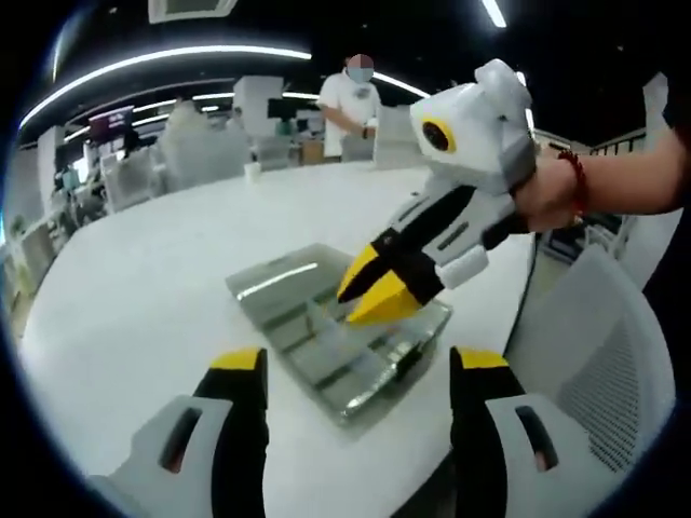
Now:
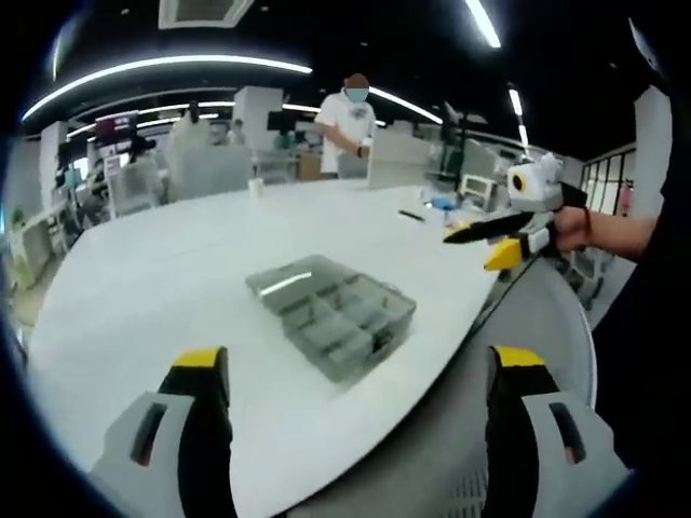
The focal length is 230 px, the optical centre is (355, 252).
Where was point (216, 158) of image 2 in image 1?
[212, 144]
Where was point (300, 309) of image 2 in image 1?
[293, 321]
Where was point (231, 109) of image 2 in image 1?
[231, 100]
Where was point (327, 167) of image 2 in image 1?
[331, 151]
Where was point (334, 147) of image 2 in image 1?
[337, 130]
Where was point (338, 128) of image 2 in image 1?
[341, 110]
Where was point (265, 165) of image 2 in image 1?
[265, 153]
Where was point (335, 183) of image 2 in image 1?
[338, 166]
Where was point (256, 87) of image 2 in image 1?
[255, 77]
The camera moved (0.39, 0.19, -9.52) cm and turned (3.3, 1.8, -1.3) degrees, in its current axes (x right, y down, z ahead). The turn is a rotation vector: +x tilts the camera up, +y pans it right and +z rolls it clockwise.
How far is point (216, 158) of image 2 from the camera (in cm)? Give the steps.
Same point in image 1: (212, 144)
Lens distortion: too large to triangulate
Depth ≈ 107.1 cm
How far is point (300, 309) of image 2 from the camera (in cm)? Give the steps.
Same point in image 1: (293, 321)
Lens distortion: small
Corrected for the turn = (293, 321) rotated by (-3.3, -1.8, 1.3) degrees = (282, 335)
Parallax in y = 335 - 309 = 26 px
Pixels from centre = 335 - 252 = 83 px
Depth = (focal length * move down - pixels from centre * move ahead) / parallax = (230 * 0.19 - 83 * (-9.52)) / 26 = (43.7 - (-790.16)) / 26 = 833.86 / 26 = 32.1 cm
